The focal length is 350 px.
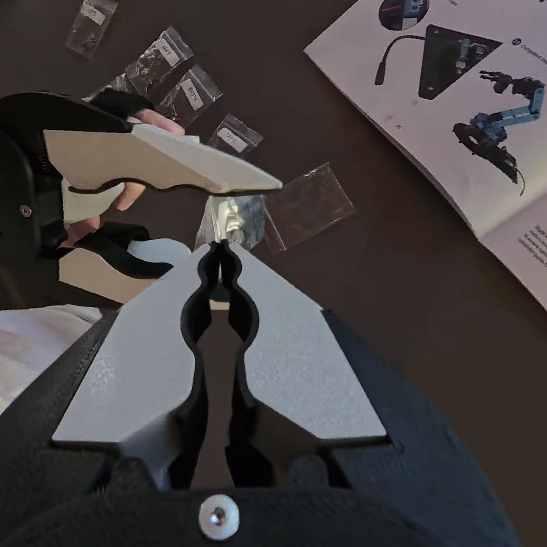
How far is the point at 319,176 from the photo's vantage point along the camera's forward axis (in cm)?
29.4

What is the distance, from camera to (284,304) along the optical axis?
99mm

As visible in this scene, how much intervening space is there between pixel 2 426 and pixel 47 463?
0.014m

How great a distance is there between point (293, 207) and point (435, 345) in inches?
5.89

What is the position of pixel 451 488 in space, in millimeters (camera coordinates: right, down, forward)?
(28, 35, 62)

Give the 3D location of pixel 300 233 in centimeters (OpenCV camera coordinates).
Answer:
(1.9, -3.3, 29.4)

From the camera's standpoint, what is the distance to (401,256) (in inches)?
11.10

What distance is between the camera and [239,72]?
31.0cm

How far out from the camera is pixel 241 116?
308mm

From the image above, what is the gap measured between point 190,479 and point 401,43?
0.398 m

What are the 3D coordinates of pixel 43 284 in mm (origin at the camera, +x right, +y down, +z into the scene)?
(-124, 6, 171)

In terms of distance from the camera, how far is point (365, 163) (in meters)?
0.289

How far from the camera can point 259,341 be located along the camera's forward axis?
0.087 meters

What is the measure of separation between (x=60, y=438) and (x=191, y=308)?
0.045m

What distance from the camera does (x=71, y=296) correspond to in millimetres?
172

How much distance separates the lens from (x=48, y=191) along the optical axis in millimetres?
152
